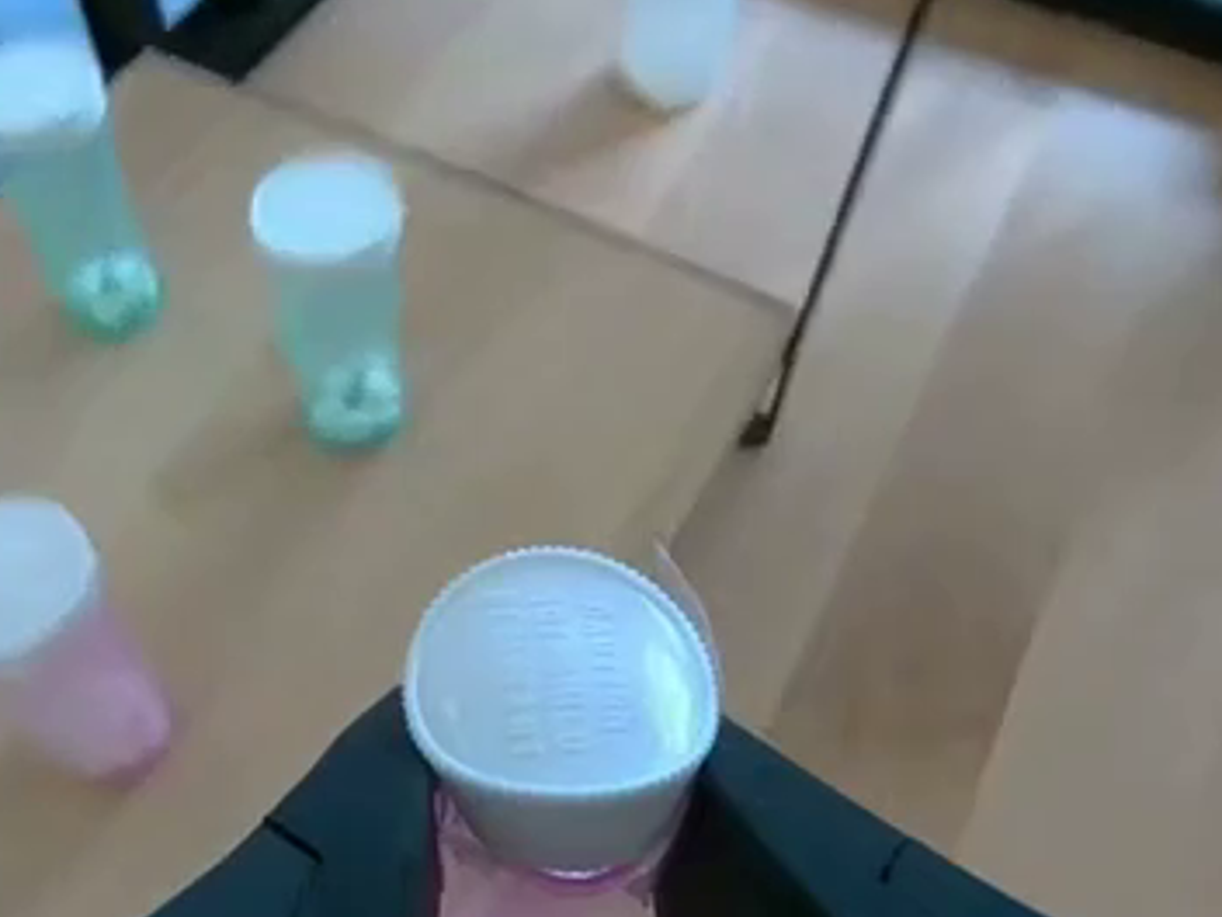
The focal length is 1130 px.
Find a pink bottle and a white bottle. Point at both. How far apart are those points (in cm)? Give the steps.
Pink bottle: at (550, 738), depth ≈ 8.8 cm
White bottle: at (678, 1), depth ≈ 34.1 cm
Offset in the image plane ≈ 19.3 cm
Depth offset = 34.1 − 8.8 = 25.3 cm
Total distance = √(offset in the image plane² + depth offset²) = √(19.3² + 25.3²) = 31.8 cm
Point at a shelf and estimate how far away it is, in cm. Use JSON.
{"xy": [484, 373], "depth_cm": 25.6}
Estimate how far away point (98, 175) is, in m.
0.231
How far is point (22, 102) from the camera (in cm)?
21.3
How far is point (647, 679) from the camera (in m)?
0.092
